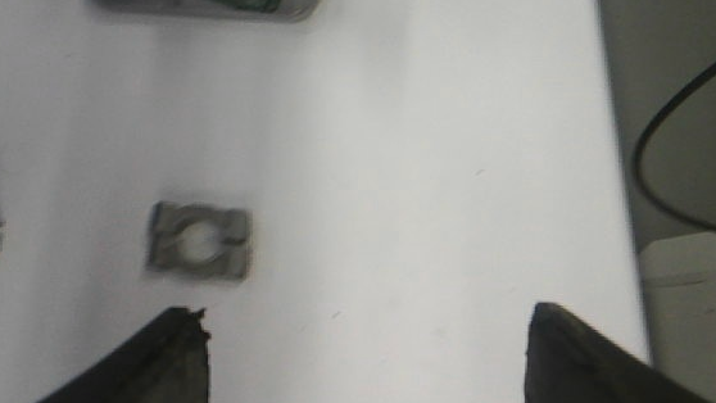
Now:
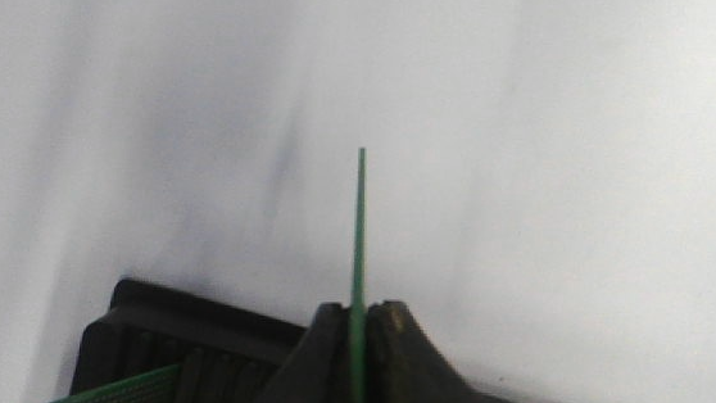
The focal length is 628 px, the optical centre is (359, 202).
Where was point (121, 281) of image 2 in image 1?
out of view
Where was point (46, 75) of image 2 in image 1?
out of view
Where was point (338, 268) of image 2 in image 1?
out of view
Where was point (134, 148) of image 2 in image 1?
out of view
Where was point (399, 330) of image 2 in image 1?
on the gripper
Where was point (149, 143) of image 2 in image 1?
out of view
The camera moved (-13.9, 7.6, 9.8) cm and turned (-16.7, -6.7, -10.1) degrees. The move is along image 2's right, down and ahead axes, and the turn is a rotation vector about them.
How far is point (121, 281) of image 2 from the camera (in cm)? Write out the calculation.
Match in image 1: out of view, so can't triangulate
Estimated depth ≈ 24.8 cm
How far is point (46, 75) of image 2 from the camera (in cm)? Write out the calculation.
Match in image 1: out of view, so can't triangulate
Estimated depth ≈ 25.8 cm
